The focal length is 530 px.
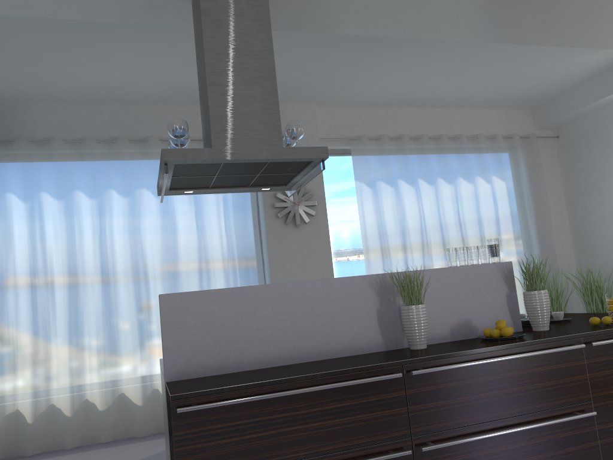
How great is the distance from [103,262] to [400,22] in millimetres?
3668

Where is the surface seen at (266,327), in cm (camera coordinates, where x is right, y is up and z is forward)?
(-22, -53, 289)

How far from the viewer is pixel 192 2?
3.48 m

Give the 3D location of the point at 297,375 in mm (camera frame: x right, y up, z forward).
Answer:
(-40, -669, 2437)

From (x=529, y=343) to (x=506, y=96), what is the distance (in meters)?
4.84

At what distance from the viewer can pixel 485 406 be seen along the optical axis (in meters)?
2.68

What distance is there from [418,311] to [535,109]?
5.61 meters

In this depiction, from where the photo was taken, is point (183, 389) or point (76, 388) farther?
point (76, 388)

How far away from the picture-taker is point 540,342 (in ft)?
9.30

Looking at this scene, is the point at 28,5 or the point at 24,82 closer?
the point at 28,5

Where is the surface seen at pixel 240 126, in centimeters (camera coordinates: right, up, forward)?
(-39, 60, 309)

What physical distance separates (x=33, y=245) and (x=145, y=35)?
7.88 ft

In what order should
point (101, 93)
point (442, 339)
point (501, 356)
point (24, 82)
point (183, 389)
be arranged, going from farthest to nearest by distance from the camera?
point (101, 93) → point (24, 82) → point (442, 339) → point (501, 356) → point (183, 389)

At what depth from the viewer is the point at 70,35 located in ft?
14.1

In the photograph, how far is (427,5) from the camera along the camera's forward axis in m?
3.83

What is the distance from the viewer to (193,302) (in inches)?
110

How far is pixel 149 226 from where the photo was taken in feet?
18.6

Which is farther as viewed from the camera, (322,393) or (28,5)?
(28,5)

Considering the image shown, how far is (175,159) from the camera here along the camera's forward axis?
295 cm

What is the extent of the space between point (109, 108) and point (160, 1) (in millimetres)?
2640

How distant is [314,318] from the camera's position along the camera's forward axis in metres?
2.98

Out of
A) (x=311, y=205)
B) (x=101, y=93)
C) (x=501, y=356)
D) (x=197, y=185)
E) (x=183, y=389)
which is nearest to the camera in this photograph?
(x=183, y=389)

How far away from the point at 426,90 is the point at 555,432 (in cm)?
449
